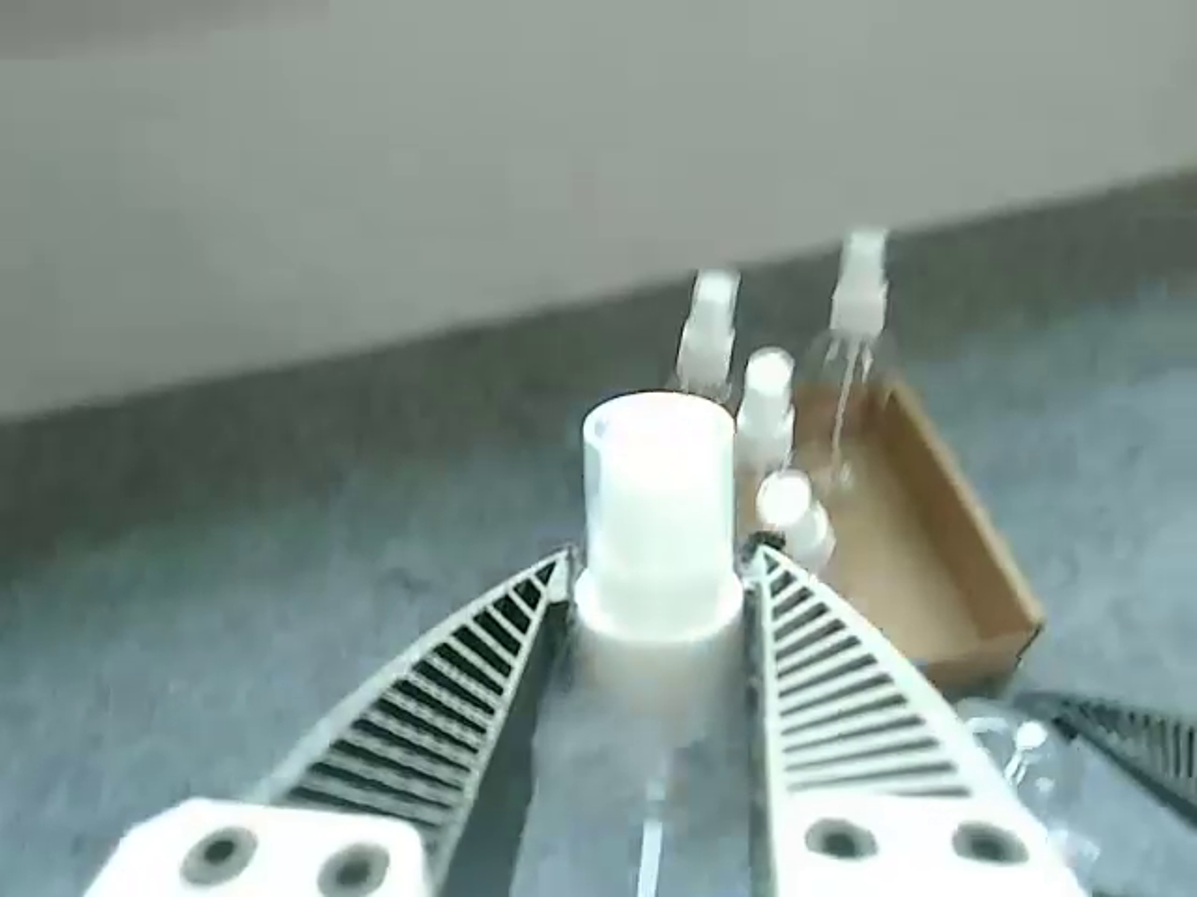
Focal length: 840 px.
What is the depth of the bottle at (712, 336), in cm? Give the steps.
Actual size ≈ 2.2 cm
Endpoints: (681, 334), (732, 338)
Size in pixels = √((732 - 681)² + (338 - 334)²) = 51 px
Depth = focal length × actual size / size in pixels = 840 × 2.2 / 51 = 36.2 cm
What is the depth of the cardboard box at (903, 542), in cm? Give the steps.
Actual size ≈ 13.5 cm
Endpoints: (850, 453), (986, 679)
Size in pixels = √((986 - 850)² + (679 - 453)²) = 264 px
Depth = focal length × actual size / size in pixels = 840 × 13.5 / 264 = 43.0 cm
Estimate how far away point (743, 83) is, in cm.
48.2
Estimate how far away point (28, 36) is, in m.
0.400
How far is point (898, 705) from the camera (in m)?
0.095
